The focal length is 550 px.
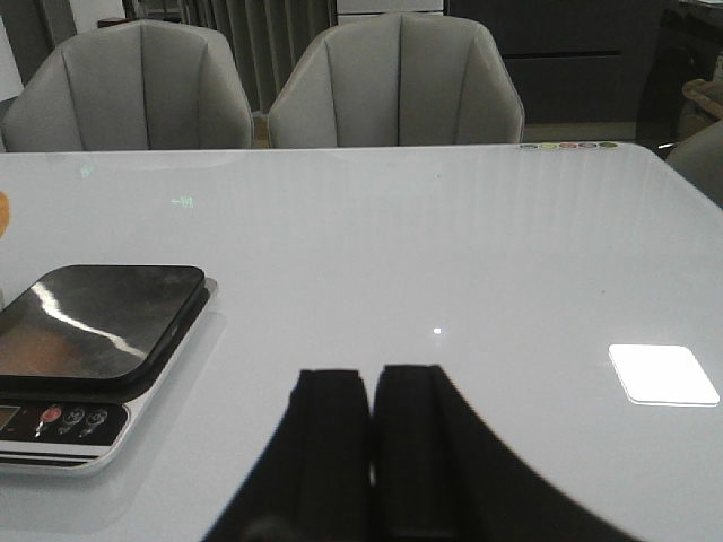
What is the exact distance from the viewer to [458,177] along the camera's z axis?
0.73 m

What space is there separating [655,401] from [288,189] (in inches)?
19.54

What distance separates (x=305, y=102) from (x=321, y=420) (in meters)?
1.05

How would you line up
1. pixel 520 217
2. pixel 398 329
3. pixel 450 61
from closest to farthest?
1. pixel 398 329
2. pixel 520 217
3. pixel 450 61

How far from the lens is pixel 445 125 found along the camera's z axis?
3.578 ft

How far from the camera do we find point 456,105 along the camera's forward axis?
1.07 m

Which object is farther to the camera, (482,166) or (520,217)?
(482,166)

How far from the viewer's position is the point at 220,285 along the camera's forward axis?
1.671ft

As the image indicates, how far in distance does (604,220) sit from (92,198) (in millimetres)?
622

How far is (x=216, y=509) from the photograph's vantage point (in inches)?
11.81

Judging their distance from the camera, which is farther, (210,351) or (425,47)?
(425,47)

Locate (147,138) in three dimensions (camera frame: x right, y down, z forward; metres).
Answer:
(-0.450, -0.255, 1.195)

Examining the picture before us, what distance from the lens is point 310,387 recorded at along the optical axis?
0.11 metres

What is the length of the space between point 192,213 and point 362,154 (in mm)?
285

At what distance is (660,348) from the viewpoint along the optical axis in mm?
402

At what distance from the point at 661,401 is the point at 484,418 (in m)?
0.11

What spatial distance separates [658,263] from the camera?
0.51m

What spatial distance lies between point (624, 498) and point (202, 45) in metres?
1.09

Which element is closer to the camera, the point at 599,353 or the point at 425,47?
the point at 599,353

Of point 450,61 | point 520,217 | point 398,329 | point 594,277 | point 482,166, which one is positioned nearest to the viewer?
point 398,329

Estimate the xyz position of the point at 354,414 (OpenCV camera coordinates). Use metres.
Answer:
(-0.001, 0.027, 0.097)

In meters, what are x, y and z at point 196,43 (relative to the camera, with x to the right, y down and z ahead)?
(-0.325, -0.430, 1.122)

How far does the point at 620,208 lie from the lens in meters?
0.62
